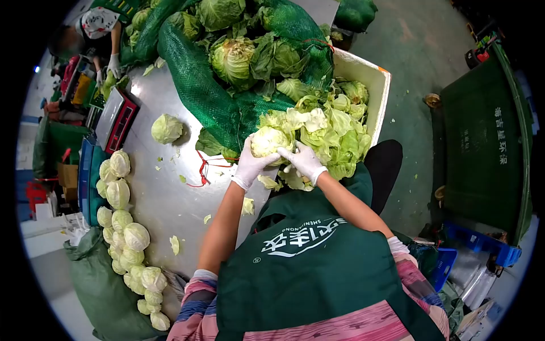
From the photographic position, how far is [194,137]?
0.582 m

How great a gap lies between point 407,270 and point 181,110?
0.841 metres

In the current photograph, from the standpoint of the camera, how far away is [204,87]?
40.5 centimetres

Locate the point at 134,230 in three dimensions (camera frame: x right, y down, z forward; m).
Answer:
(-0.617, 0.243, 0.518)

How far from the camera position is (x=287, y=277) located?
186 mm

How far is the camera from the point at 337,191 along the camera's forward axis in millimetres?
372

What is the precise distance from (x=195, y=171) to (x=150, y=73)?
668 mm

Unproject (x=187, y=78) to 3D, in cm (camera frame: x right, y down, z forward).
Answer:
(-25.7, -26.4, 38.3)

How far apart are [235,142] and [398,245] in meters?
0.494

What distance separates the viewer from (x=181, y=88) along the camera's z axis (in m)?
0.406

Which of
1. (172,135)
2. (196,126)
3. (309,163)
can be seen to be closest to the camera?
(309,163)

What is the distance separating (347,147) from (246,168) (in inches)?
14.33

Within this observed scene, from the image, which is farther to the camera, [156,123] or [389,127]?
[389,127]

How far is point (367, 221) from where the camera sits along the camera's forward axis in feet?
1.015

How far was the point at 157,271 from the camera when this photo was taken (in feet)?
1.809

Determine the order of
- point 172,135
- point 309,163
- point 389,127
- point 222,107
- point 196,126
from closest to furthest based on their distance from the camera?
1. point 309,163
2. point 222,107
3. point 172,135
4. point 196,126
5. point 389,127

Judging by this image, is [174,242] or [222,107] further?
[174,242]

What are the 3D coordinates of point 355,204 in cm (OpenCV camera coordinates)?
(16.2, 6.7, 34.7)

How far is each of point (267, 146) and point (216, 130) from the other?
16.4cm

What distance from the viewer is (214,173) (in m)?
0.569

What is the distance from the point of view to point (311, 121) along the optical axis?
563mm

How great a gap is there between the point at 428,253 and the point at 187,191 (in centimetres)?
146.3

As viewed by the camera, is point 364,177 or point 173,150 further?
point 173,150
